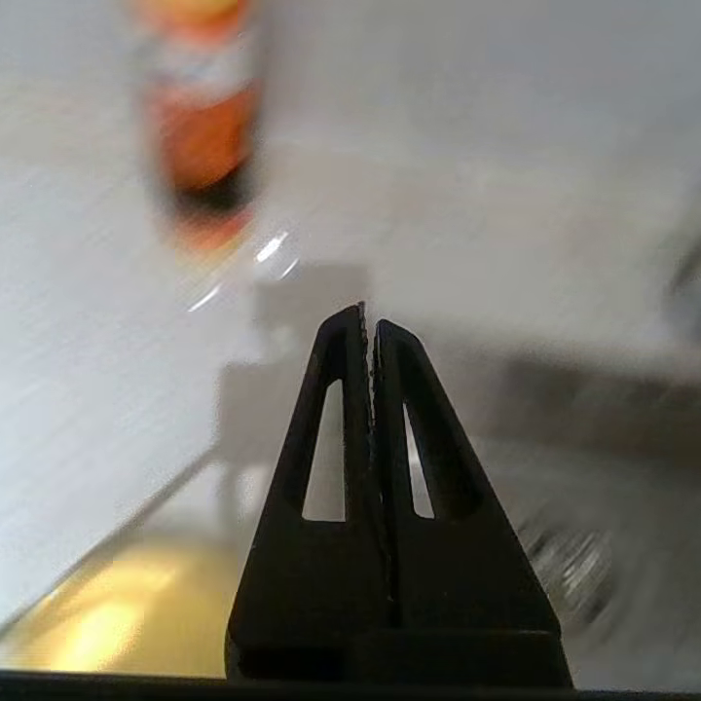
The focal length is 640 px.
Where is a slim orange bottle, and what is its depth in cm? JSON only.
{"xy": [202, 66], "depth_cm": 26.2}
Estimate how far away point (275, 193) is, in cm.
44.0
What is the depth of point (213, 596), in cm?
33.3
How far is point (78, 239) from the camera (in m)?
0.404
